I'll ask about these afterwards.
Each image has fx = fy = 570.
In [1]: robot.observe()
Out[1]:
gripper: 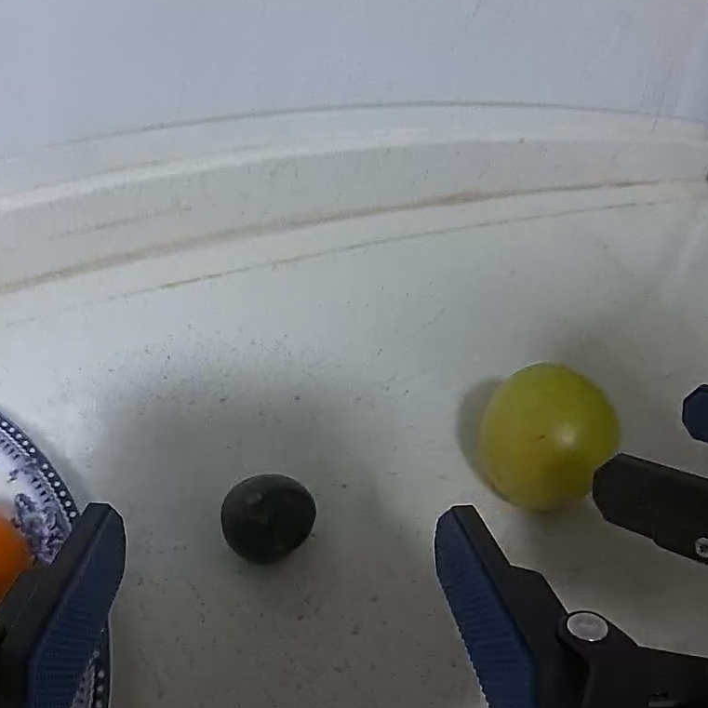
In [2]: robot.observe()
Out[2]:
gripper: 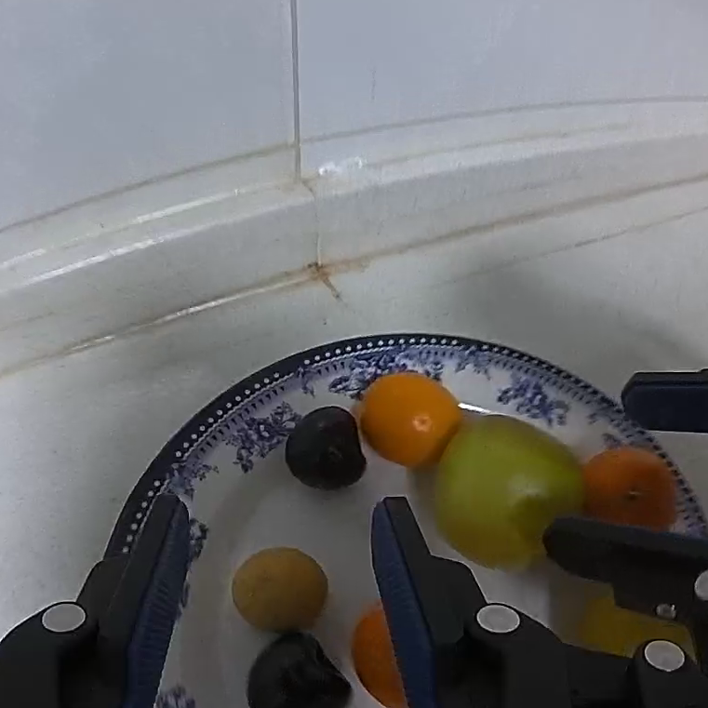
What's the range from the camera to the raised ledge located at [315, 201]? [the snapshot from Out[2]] approximately 9.5 inches
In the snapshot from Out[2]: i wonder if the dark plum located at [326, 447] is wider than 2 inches no
